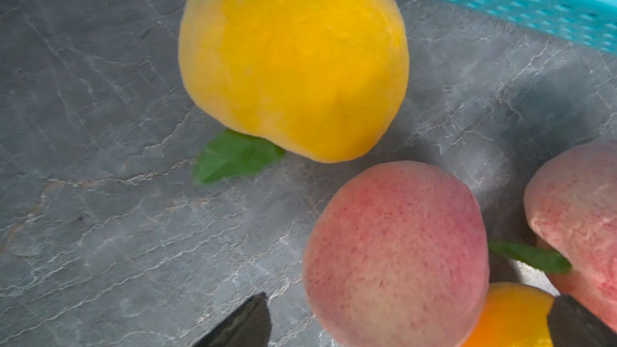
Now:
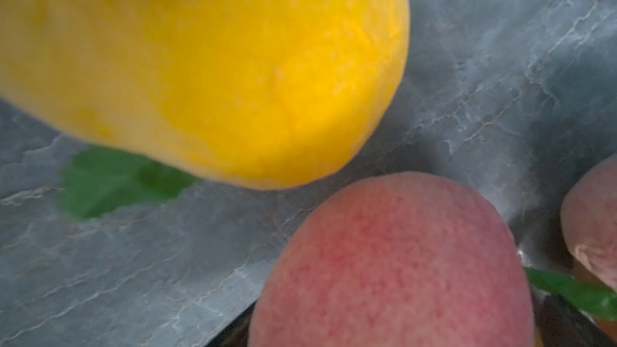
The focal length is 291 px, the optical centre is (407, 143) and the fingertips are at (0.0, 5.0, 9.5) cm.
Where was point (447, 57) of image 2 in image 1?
[437, 84]
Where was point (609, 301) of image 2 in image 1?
[556, 260]
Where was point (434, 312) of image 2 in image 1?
[419, 229]
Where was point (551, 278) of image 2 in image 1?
[517, 247]
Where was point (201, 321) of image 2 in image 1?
[253, 277]
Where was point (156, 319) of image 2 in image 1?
[221, 274]
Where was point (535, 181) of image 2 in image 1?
[506, 177]
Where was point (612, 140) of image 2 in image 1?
[565, 146]
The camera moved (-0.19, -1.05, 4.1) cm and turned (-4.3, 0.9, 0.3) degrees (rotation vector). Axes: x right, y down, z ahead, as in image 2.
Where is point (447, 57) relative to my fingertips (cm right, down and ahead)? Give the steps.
Match in image 1: (437, 84)
Lens distortion: small
With the camera's turn undone = (437, 84) rotated by (4.3, -0.9, -0.3) degrees = (433, 61)
Disparity in x = 433 - 447 = -14 px
Pixels from centre = 433 - 407 = 26 px
Depth = (focal length × move right - pixels from centre × move ahead) / disparity = (291 × (-0.19) - 26 × 4.1) / (-14) = (-55.29 - 106.6) / (-14) = -161.89 / (-14) = 11.6 cm
Right of the camera ≈ 1.6 cm
Down from the camera ≈ -3.2 cm
Offset = (right, down, depth) - fingertips = (1.6, -3.2, 11.6) - (0.0, 5.0, 9.5) = (1.6, -8.2, 2.1) cm
Would the fingertips close on that exact spot? no
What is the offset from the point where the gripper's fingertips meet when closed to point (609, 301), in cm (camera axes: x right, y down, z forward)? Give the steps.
Match in image 1: (556, 260)
Lens distortion: small
With the camera's turn undone = (556, 260) rotated by (4.3, -0.9, -0.3) degrees = (547, 234)
Disparity in y = 234 - 301 = -67 px
Pixels from centre = 234 - 143 = 91 px
Depth = (focal length × move down - pixels from centre × move ahead) / disparity = (291 × (-1.05) - 91 × 4.1) / (-67) = (-305.55 - 373.1) / (-67) = -678.65 / (-67) = 10.1 cm
Right of the camera ≈ 7.0 cm
Down from the camera ≈ 5.2 cm
Offset = (right, down, depth) - fingertips = (7.0, 5.2, 10.1) - (0.0, 5.0, 9.5) = (7.0, 0.2, 0.6) cm
Would the fingertips close on that exact spot? no
